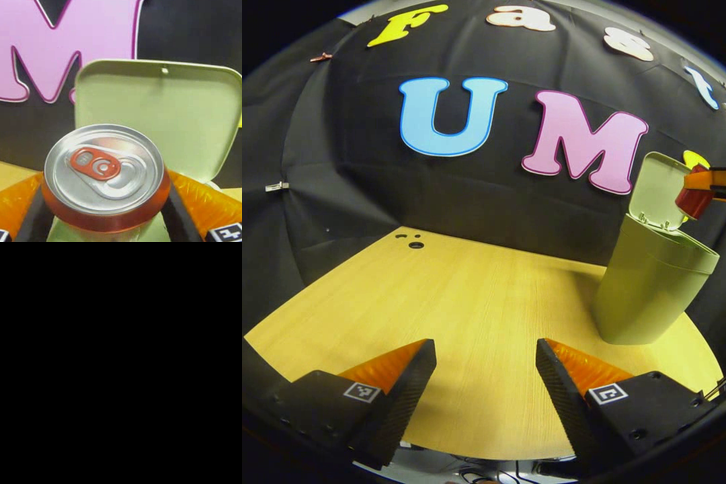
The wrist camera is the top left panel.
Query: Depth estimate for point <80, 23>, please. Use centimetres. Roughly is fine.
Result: Roughly 36 cm from the viewpoint.
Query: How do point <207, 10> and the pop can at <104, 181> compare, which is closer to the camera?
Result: It looks like the pop can at <104, 181> is nearer.
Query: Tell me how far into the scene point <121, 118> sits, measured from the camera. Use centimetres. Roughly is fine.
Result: Maybe 27 cm.
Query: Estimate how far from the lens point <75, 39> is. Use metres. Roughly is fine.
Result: Close to 0.38 m.
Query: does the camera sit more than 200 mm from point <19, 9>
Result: Yes
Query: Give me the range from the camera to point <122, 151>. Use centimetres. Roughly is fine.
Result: I'd estimate 12 cm.
